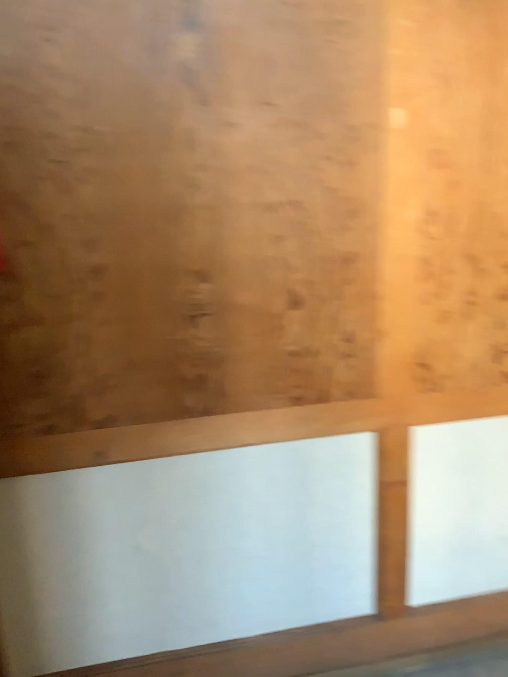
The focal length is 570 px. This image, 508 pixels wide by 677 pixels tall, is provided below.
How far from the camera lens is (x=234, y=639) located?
1.83 meters

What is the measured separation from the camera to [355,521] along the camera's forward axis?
6.07 ft

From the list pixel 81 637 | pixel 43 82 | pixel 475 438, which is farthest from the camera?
pixel 475 438

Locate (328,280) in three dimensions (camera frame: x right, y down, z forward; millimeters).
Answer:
(209, -163, 1611)

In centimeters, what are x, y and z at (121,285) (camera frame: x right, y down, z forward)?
(-35, -14, 149)

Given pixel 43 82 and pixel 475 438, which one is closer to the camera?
pixel 43 82

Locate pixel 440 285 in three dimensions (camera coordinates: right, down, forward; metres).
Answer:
(0.56, -0.16, 1.70)

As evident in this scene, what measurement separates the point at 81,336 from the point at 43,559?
0.67 m

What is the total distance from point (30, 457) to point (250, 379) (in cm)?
63

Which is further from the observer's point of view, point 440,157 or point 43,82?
point 440,157

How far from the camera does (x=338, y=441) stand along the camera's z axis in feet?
5.78

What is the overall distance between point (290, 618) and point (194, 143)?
1.50m

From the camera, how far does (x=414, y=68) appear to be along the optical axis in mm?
1536

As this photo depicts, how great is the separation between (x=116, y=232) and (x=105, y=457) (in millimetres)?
620

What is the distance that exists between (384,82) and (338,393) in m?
0.87

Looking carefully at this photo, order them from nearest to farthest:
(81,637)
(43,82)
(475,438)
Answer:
(43,82) < (81,637) < (475,438)

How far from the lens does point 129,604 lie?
174 centimetres

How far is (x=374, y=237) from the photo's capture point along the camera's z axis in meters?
1.61

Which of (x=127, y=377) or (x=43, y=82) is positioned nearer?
(x=43, y=82)

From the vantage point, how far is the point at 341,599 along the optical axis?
75.0 inches

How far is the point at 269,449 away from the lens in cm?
172

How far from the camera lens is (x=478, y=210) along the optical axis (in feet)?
5.49

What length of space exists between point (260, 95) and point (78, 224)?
57cm
